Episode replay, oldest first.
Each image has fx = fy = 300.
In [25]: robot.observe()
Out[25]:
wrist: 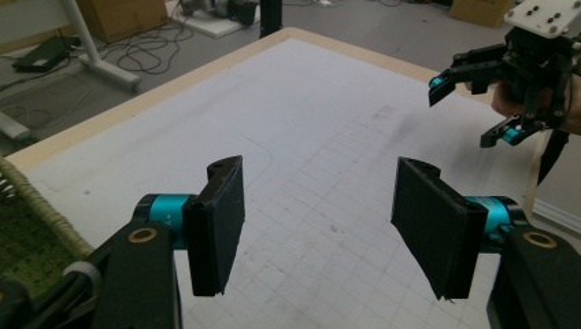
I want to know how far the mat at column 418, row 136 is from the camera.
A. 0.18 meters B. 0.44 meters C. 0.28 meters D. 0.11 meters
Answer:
B
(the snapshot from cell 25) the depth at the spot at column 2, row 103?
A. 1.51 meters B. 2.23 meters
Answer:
A
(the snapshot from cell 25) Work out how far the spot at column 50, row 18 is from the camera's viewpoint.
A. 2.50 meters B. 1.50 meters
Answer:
B
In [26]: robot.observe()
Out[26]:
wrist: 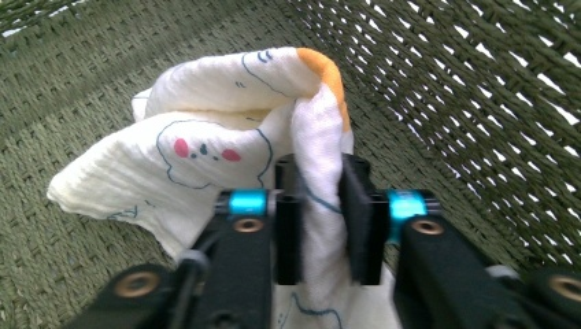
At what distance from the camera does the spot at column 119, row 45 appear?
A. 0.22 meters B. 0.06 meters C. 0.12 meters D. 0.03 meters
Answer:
A
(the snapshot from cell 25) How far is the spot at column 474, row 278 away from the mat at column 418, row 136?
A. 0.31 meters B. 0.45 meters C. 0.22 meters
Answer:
C
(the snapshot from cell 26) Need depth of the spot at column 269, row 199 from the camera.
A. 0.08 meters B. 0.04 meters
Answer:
A
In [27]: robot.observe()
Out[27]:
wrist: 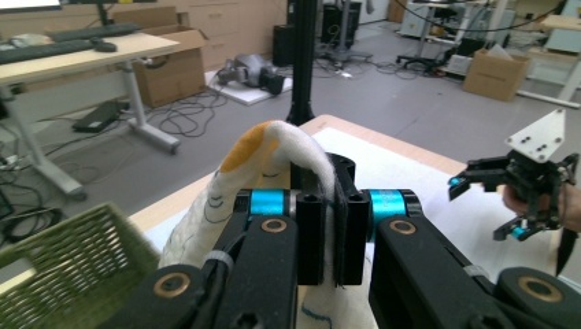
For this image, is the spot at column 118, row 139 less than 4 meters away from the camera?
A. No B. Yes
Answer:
B
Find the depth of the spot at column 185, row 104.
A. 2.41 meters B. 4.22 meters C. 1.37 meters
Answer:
A
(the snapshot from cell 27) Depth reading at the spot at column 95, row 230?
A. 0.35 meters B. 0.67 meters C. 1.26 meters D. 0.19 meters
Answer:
A
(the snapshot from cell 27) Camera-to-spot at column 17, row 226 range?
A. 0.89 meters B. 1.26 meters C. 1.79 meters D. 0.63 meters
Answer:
B
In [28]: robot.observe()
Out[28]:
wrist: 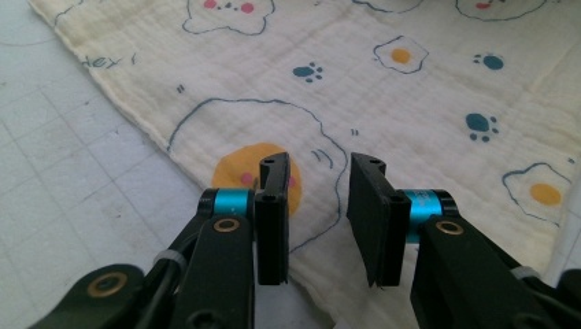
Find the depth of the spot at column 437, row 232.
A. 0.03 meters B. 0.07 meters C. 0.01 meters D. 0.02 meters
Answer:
B
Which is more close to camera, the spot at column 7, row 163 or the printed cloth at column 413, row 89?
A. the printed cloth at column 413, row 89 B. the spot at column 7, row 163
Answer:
B
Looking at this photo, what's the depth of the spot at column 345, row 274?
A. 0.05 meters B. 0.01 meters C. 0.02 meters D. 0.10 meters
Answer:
D
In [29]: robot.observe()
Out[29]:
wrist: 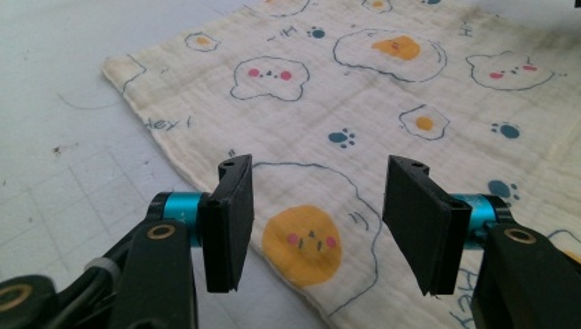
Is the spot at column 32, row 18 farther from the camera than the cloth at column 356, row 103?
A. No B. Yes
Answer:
B
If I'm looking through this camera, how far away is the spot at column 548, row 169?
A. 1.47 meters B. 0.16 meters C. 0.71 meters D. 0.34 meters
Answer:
B
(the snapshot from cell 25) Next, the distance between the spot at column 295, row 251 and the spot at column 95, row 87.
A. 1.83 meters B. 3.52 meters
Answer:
A
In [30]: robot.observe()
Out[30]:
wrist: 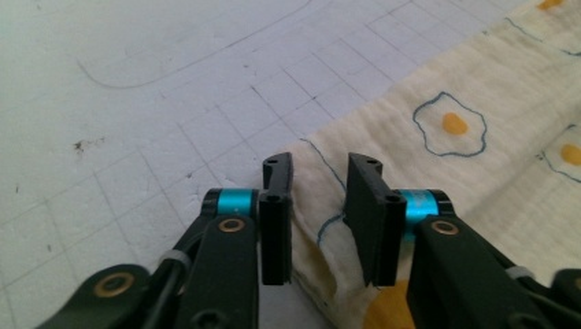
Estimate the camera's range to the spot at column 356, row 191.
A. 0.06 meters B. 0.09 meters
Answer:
B
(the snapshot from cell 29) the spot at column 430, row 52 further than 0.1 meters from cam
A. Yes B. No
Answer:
A
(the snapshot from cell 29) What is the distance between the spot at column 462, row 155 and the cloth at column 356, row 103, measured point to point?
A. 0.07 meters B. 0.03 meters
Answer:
A
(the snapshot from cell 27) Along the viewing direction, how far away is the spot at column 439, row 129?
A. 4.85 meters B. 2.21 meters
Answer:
B
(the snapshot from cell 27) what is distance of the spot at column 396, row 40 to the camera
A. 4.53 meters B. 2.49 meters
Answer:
A
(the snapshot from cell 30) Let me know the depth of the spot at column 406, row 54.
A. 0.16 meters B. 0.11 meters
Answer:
A
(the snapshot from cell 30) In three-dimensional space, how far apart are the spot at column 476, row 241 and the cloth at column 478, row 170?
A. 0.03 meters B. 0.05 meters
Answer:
B
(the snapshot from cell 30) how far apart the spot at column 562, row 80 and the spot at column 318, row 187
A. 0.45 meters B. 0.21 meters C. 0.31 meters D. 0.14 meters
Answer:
D
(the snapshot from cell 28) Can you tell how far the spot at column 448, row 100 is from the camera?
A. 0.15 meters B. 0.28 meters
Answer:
A
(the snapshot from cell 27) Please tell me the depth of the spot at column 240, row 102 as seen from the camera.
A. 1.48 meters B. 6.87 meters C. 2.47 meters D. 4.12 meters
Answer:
C
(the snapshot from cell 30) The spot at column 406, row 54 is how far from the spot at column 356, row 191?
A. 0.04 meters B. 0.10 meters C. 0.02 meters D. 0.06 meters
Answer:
B
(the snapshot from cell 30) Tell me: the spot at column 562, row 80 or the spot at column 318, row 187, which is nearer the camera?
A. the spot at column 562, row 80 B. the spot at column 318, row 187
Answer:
B
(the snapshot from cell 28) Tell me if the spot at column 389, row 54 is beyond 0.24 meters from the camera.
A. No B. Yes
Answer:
A
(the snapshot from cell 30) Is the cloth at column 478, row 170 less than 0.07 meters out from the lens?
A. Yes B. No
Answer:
B
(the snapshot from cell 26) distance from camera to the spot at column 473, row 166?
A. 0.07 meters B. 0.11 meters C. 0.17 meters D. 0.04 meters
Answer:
C
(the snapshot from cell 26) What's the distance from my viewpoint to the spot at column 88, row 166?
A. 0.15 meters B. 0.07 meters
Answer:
A
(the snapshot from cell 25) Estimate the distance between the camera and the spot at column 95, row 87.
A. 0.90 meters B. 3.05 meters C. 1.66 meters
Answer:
C
